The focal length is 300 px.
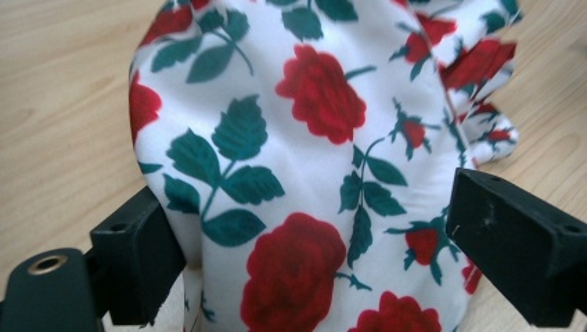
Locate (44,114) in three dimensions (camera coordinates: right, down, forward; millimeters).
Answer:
(-153, -32, 183)

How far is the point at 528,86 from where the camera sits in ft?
0.642

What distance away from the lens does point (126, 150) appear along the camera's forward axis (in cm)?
16.5

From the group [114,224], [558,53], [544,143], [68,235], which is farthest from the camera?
[558,53]

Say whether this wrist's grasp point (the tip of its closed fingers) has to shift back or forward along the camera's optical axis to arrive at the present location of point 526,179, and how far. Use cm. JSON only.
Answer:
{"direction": "forward", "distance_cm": 3.8}

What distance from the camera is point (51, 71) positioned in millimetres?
210

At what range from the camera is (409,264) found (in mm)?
107

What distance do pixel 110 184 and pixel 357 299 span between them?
0.130 meters

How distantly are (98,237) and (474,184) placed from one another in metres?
0.092

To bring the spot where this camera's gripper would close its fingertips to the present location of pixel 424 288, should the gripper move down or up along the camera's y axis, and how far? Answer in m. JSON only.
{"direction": "down", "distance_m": 0.035}

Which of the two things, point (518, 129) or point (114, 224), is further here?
point (518, 129)

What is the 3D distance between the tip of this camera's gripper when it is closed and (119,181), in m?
0.106

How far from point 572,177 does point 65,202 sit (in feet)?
0.828

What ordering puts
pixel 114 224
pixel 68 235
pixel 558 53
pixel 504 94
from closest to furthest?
pixel 114 224, pixel 68 235, pixel 504 94, pixel 558 53

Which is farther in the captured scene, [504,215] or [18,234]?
[18,234]

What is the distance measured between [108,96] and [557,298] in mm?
230

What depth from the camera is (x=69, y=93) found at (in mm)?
195

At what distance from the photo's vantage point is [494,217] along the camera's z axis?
0.074 m

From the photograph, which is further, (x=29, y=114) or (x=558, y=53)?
(x=558, y=53)

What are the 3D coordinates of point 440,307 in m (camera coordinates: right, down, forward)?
(0.049, 0.047, 0.100)

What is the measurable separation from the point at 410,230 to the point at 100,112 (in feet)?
0.612

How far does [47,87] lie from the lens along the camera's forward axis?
199 millimetres

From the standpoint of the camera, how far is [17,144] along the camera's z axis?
16.8 cm

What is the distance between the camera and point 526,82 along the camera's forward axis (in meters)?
0.198

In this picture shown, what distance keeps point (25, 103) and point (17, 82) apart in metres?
0.027

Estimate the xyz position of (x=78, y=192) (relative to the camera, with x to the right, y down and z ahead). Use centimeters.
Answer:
(-10.7, 1.3, 14.8)

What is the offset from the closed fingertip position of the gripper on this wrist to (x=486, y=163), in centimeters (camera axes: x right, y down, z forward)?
(9.0, -0.9, 4.1)
